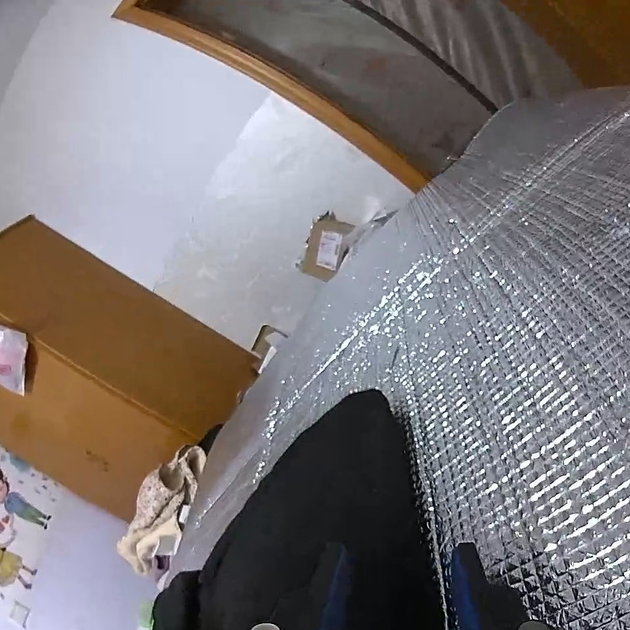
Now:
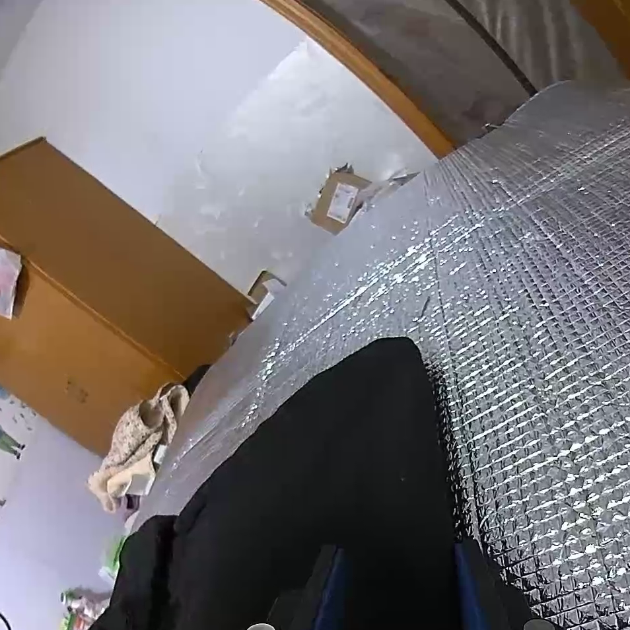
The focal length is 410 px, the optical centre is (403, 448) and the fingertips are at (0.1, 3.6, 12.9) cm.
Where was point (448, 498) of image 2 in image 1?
[415, 529]
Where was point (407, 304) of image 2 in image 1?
[381, 355]
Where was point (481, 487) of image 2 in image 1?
[439, 518]
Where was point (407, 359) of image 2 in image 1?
[379, 408]
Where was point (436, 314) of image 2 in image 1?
[403, 364]
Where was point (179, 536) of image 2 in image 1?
[204, 586]
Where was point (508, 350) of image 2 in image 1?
[460, 391]
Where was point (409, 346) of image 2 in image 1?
[379, 397]
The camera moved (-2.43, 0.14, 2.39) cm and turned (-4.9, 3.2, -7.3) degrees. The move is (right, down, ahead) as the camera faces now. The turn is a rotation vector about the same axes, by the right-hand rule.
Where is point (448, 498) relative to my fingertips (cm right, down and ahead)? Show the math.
Same point in image 1: (415, 529)
Lens distortion: small
Without the rotation = (415, 529) rotated by (4.9, -3.2, 7.3) degrees = (384, 493)
Shift in x = 384 − 448 = -64 px
Pixels from centre = 384 − 403 = -19 px
Depth = (focal length × move right − pixels from centre × move ahead) / shift = (410 × (-2.43) − (-19) × 2.39) / (-64) = (-996.3 − (-45.41)) / (-64) = -950.89 / (-64) = 14.9 cm
Right of the camera = (x − centre x) × depth / focal length = (448 − 403) × 14.9 / 410 = 1.6 cm
Down from the camera = (y − centre y) × depth / focal length = (498 − 448) × 14.9 / 410 = 1.8 cm
Offset = (right, down, depth) − fingertips = (1.6, 1.8, 14.9) − (0.1, 3.6, 12.9) = (1.5, -1.8, 2.0) cm
If I closed now, would that point be between the fingertips? no
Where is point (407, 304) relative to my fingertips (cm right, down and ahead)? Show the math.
Same point in image 1: (381, 355)
Lens distortion: small
Without the rotation = (381, 355) rotated by (4.9, -3.2, 7.3) degrees = (372, 313)
Shift in x = 372 − 407 = -35 px
Pixels from centre = 372 − 403 = -31 px
Depth = (focal length × move right − pixels from centre × move ahead) / shift = (410 × (-2.43) − (-31) × 2.39) / (-35) = (-996.3 − (-74.09)) / (-35) = -922.21 / (-35) = 26.3 cm
Right of the camera ≈ 0.3 cm
Down from the camera ≈ -9.7 cm
Offset = (right, down, depth) − fingertips = (0.3, -9.7, 26.3) − (0.1, 3.6, 12.9) = (0.2, -13.3, 13.4) cm
If I closed now, would that point be between the fingertips? no
